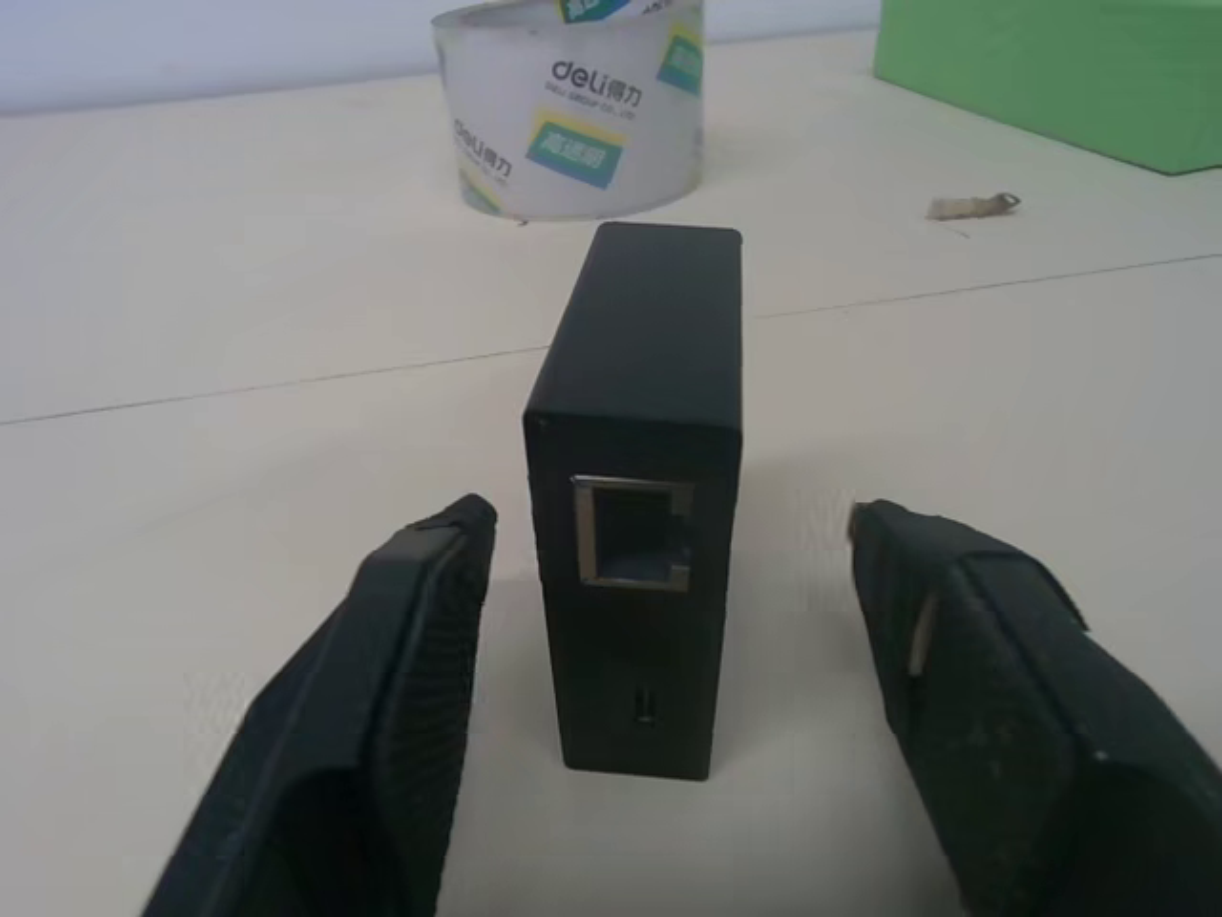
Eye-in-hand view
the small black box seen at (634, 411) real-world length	8.1 cm
